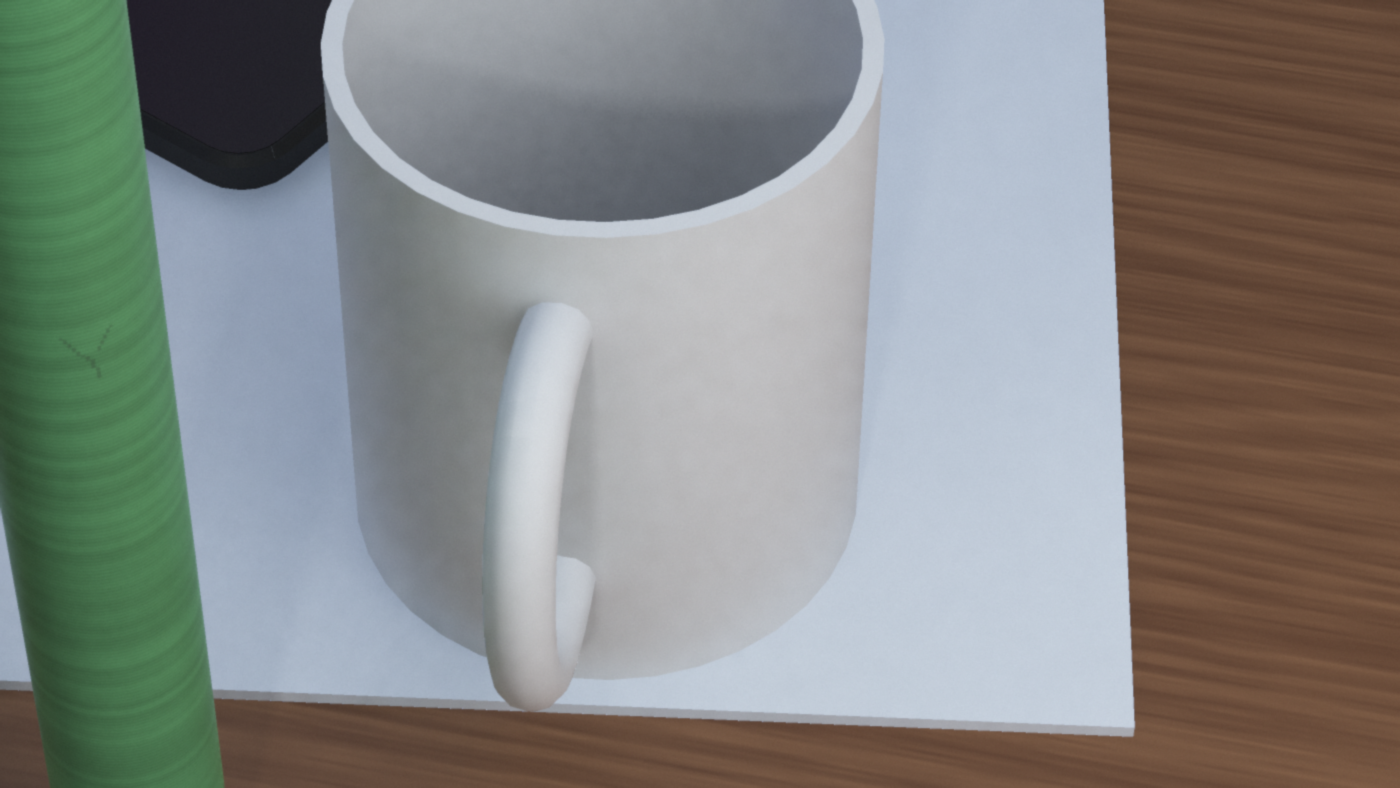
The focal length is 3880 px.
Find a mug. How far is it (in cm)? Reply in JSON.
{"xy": [604, 317], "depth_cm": 53.2}
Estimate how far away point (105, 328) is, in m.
0.468
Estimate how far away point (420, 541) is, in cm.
58.2
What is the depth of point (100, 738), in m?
0.523
